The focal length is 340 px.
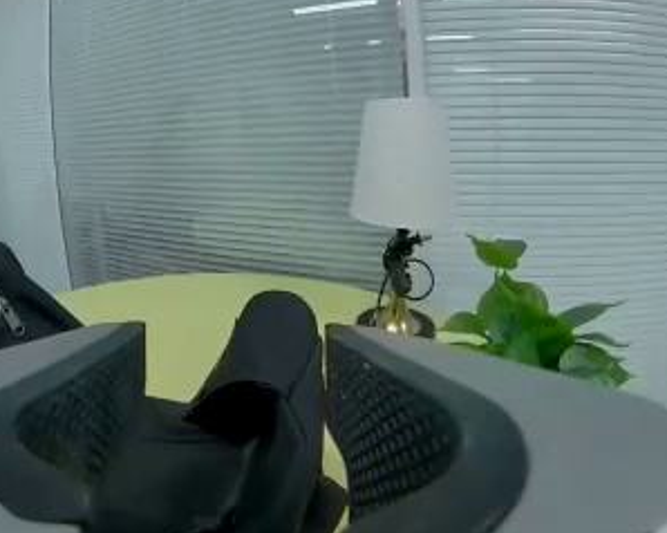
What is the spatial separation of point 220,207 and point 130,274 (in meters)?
0.402

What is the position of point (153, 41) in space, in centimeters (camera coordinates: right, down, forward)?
(-45.6, -57.4, 65.8)

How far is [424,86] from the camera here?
645 mm

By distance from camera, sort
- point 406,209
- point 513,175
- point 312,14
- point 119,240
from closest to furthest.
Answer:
point 406,209 < point 312,14 < point 513,175 < point 119,240

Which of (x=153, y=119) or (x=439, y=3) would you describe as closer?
(x=439, y=3)

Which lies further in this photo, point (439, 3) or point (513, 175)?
point (513, 175)

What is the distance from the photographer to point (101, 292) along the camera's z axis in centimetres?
70.0

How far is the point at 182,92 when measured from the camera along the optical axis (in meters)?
0.709

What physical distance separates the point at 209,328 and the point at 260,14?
699 mm

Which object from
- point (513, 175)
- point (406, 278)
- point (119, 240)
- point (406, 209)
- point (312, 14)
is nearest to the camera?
point (406, 209)

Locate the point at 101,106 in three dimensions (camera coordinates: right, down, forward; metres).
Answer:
(-0.664, -0.435, 0.744)

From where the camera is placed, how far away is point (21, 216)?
95.8 centimetres

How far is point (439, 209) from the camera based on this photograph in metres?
0.479

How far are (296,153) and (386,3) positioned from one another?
1.286ft

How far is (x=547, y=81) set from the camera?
0.625m

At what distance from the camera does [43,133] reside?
804mm

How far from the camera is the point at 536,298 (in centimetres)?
37.8

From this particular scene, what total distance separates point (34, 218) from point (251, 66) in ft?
3.343

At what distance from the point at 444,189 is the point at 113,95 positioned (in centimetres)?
88.8

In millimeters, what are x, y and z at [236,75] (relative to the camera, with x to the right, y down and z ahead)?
(-215, -443, 681)

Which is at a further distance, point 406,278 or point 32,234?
point 32,234

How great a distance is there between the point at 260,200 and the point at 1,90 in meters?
1.173

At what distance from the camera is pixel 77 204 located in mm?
885
